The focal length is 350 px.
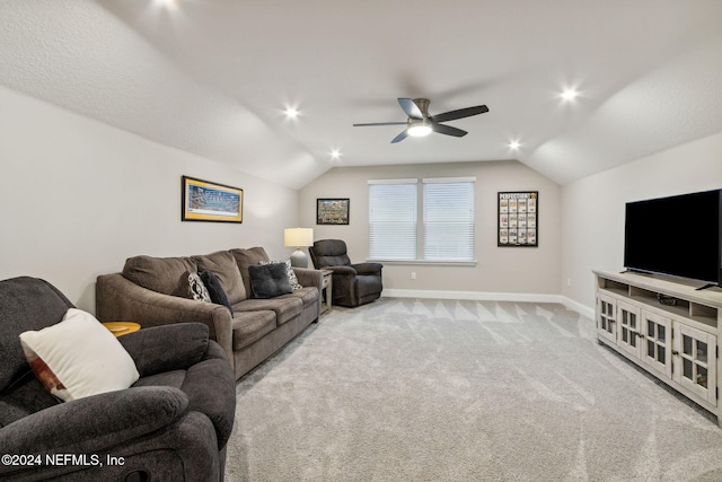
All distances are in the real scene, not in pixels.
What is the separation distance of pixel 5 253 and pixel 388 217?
17.4ft

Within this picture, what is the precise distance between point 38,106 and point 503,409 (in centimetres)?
378

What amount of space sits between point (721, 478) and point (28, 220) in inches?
166

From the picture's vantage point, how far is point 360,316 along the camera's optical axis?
5016 mm

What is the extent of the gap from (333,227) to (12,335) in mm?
5514

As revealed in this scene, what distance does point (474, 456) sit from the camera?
1901 mm

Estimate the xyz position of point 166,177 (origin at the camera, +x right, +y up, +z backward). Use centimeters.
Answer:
(-196, 64, -348)

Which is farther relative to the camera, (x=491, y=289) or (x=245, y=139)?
(x=491, y=289)

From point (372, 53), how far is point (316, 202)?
14.5ft

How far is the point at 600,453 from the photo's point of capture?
1.93m

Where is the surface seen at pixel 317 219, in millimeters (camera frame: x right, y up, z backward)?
(-859, 424, -6844)

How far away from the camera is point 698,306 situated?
2.50 m

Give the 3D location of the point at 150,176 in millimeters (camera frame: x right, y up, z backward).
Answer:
(-1994, 610, -3281)

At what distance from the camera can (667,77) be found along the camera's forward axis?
2.54 m

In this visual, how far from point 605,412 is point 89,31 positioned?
4.06m

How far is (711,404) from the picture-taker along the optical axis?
87.7 inches

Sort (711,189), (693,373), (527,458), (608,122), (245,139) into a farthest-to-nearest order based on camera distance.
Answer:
1. (245,139)
2. (608,122)
3. (711,189)
4. (693,373)
5. (527,458)

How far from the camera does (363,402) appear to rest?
8.23 feet

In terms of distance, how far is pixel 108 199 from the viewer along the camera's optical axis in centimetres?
285

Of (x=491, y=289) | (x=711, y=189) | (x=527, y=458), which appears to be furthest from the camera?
(x=491, y=289)

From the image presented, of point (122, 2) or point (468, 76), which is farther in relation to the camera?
point (468, 76)

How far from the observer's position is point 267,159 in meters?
4.91

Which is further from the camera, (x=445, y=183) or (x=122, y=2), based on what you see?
(x=445, y=183)
